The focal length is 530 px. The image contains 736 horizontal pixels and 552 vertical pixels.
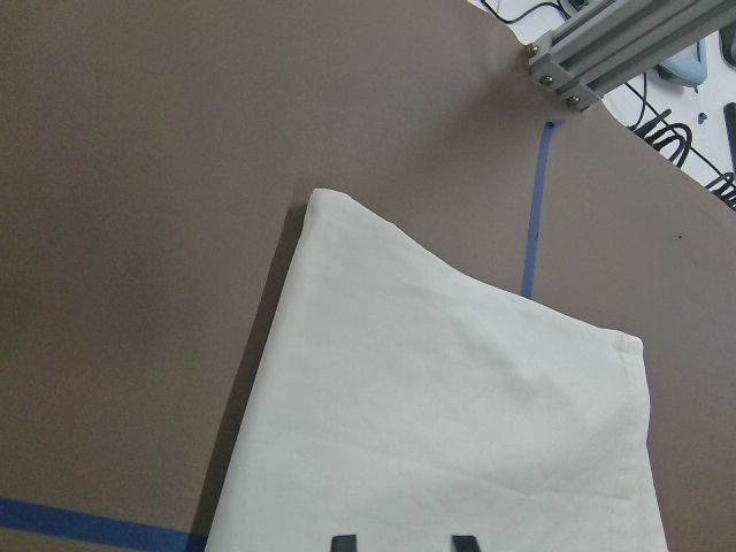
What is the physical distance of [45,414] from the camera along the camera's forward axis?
0.216m

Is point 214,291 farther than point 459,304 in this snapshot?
No

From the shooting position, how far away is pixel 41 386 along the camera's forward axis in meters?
0.217

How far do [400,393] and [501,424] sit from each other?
78mm

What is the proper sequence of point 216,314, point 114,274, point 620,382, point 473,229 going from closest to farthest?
point 114,274 < point 216,314 < point 473,229 < point 620,382

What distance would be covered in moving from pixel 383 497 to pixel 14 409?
176 mm

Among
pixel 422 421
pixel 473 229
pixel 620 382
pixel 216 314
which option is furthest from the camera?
pixel 620 382

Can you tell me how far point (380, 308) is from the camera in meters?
0.310

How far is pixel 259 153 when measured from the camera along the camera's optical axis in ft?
0.966

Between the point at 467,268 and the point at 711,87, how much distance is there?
0.768 m

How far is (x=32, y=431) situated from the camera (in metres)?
0.212

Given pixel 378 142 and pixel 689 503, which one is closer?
pixel 378 142

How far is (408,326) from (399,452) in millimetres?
72

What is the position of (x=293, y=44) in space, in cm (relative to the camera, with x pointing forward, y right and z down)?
(32.3, -4.5, -14.2)

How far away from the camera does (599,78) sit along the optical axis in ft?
1.380

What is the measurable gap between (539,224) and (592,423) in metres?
0.148

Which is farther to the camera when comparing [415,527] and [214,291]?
[415,527]

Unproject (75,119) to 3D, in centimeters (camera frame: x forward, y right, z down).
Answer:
(24.8, -13.6, -7.5)

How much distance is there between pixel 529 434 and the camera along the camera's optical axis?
1.136 ft

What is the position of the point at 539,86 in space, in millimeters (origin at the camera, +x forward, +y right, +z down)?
(437, 140, -157)

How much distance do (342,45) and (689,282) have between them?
0.380 meters

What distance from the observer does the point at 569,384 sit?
37.8 centimetres

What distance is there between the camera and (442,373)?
1.058 ft
